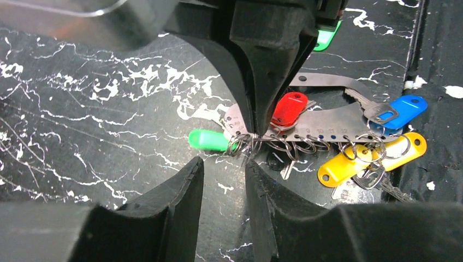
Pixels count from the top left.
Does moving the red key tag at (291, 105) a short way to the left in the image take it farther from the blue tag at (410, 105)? yes
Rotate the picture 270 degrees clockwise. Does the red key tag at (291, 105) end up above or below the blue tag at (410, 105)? below
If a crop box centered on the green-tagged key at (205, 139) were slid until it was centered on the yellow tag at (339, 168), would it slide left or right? right
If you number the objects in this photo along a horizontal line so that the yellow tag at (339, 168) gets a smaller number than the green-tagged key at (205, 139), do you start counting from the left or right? right
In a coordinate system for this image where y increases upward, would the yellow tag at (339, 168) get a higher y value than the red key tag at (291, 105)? no
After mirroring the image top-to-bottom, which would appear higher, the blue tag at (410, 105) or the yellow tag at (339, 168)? the yellow tag
